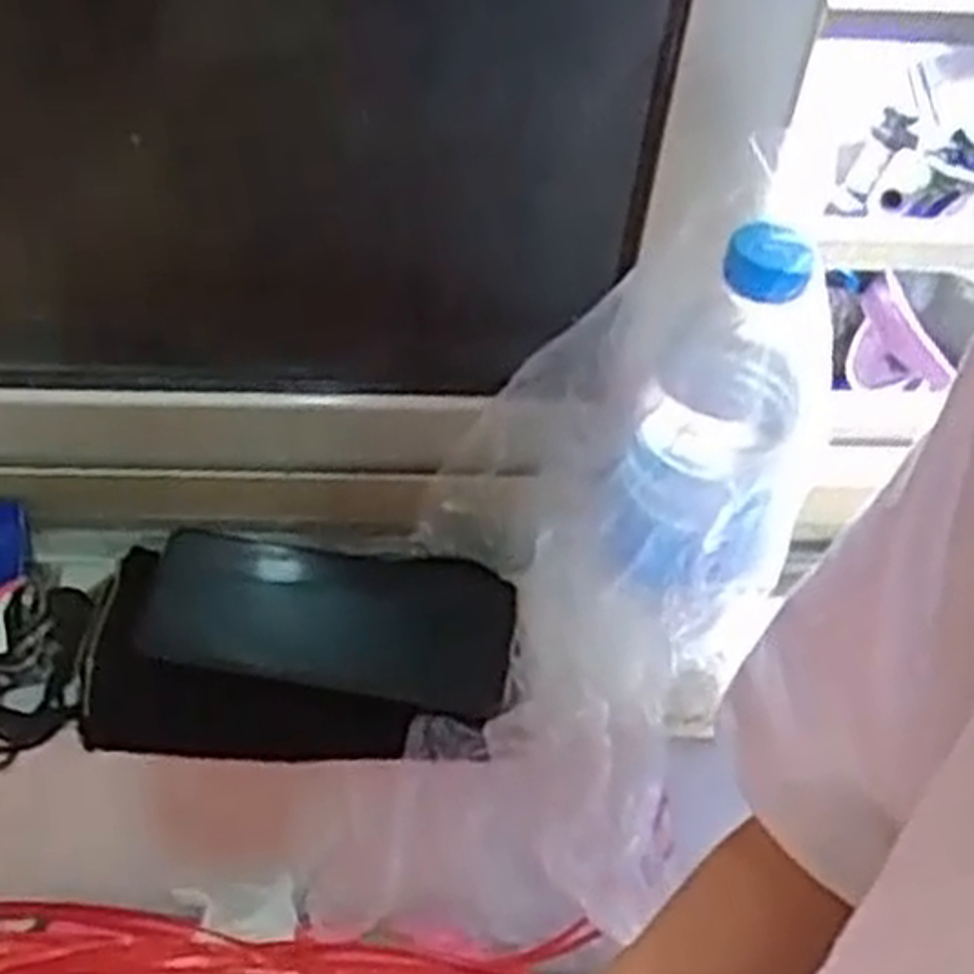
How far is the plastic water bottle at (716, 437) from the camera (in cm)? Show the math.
Opposite edges: (792, 226), (674, 648)
Real size: about 17.9 cm
Size in pixels = sqrt((792 - 674)^2 + (648 - 226)^2) = 438 px
Focal length: about 1340 px
Depth = focal length * real size / size in pixels = 1340 * 17.9 / 438 = 54.8 cm
